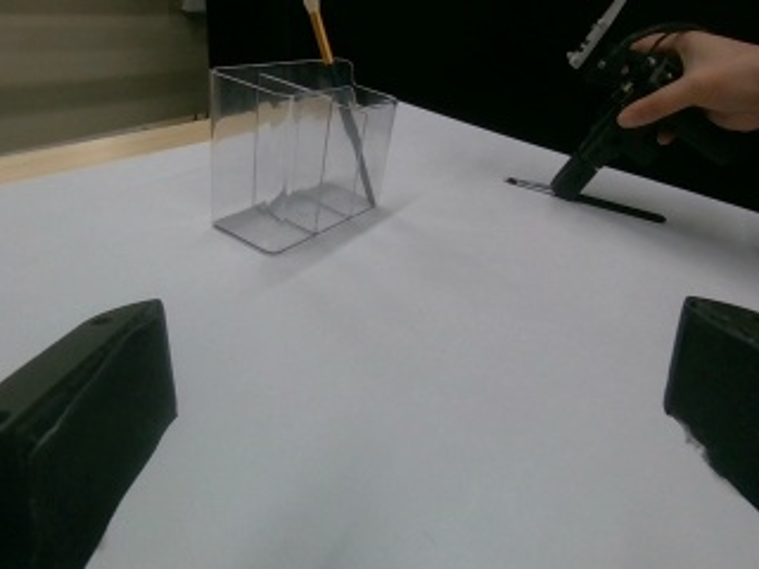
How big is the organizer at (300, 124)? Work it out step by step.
Actual size ≈ 12.7 cm
Opposite edges: (303, 62), (303, 240)
Size in pixels = 240 - 62 = 178 px
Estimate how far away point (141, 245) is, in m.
0.314
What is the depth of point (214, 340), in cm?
25.4
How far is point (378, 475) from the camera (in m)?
0.203
